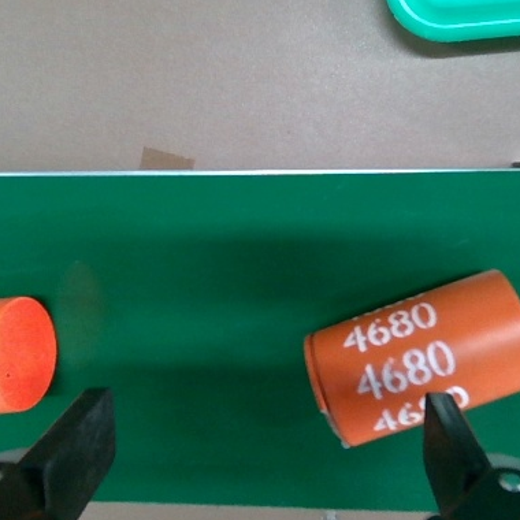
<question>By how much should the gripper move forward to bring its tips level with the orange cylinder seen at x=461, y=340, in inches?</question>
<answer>around 1.2 in</answer>
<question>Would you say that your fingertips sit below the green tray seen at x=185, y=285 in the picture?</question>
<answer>yes</answer>
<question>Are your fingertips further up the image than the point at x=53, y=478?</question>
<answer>yes</answer>
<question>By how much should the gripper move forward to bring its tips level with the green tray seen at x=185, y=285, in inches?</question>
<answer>around 2.6 in</answer>
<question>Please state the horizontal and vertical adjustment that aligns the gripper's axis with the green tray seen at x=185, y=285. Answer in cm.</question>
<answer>4.1 cm to the left / 2.1 cm up</answer>
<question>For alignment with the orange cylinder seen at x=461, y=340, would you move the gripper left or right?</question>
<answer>right</answer>
